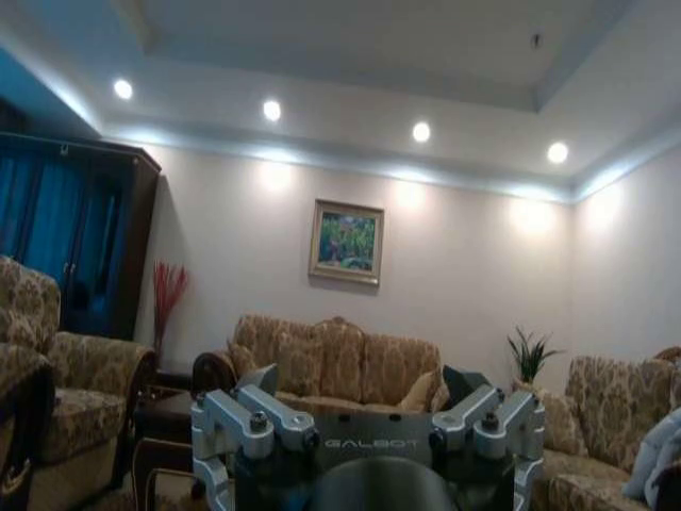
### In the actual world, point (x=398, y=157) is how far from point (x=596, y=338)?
2.47 meters

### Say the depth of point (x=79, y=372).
2.18 meters

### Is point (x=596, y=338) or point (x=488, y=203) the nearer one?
point (x=596, y=338)

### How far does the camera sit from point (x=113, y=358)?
2.24 meters

